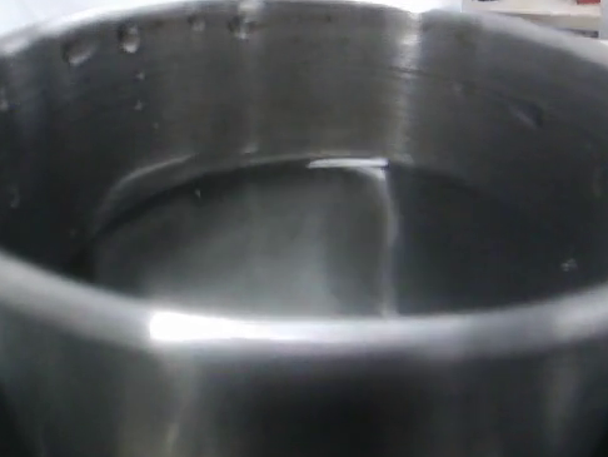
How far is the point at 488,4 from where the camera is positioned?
3.475 ft

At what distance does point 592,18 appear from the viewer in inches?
35.53

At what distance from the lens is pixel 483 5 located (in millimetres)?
1058

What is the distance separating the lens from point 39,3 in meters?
0.40
